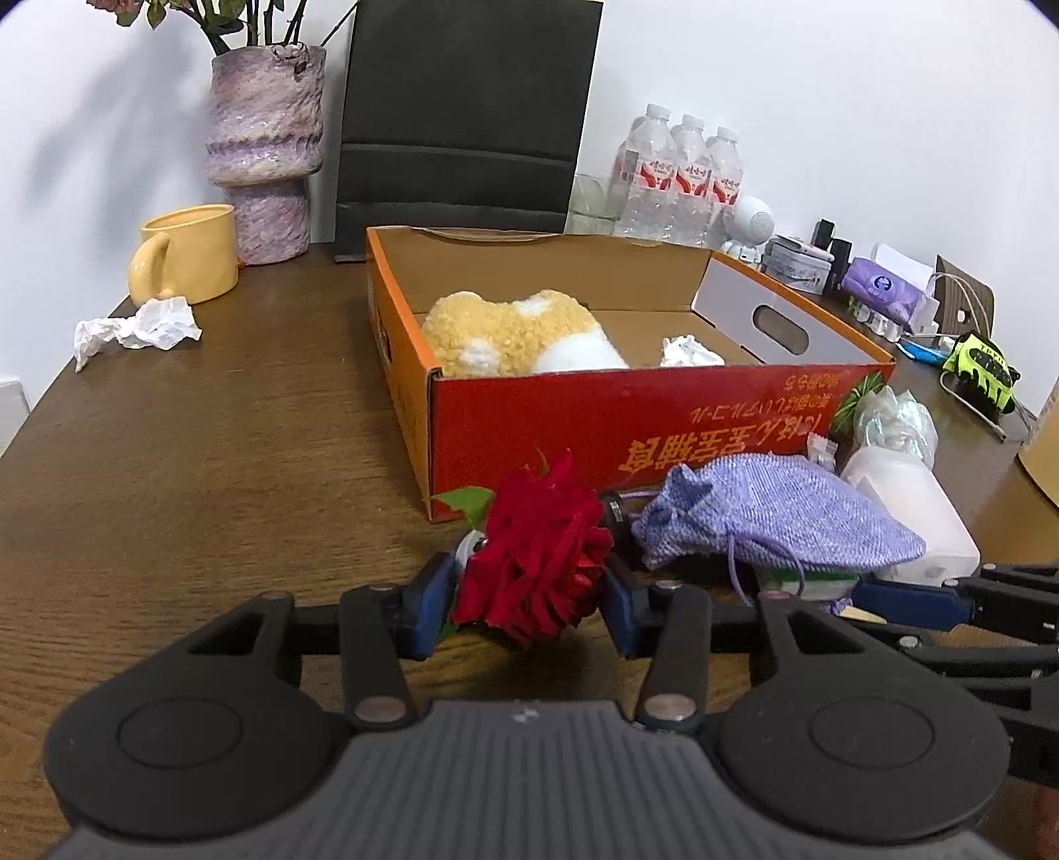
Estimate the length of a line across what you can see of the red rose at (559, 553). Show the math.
True size ≈ 3.4 cm
Endpoints: (485, 531), (603, 567)
Apparent size = √((603 − 485)² + (567 − 531)²) = 123 px
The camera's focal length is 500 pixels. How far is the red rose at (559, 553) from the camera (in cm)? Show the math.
Distance = focal length × true size ÷ apparent size = 500 × 3.4 ÷ 123 = 13.8 cm
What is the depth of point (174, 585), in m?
0.15
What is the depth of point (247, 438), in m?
0.23
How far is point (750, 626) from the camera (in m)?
0.09
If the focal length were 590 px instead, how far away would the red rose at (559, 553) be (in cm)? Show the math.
Distance = focal length × true size ÷ apparent size = 590 × 3.4 ÷ 123 = 16.3 cm
